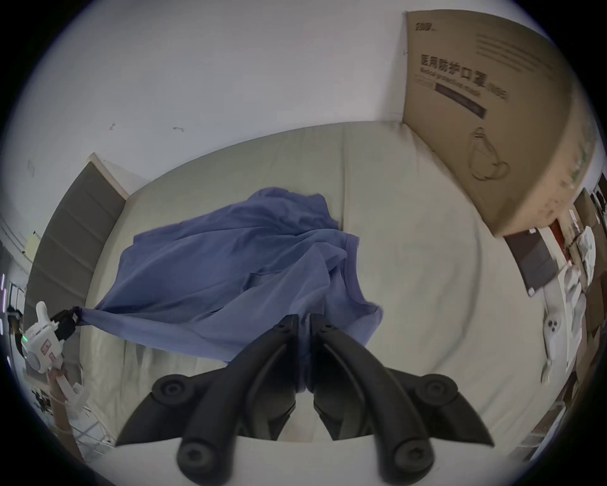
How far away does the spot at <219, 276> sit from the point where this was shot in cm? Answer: Roughly 30.5 cm.
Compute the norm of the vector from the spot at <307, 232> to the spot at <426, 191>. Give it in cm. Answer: Roughly 30.2 cm.
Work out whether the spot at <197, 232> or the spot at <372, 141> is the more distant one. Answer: The spot at <372, 141>.
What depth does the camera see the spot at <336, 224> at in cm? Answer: Roughly 33.1 cm.
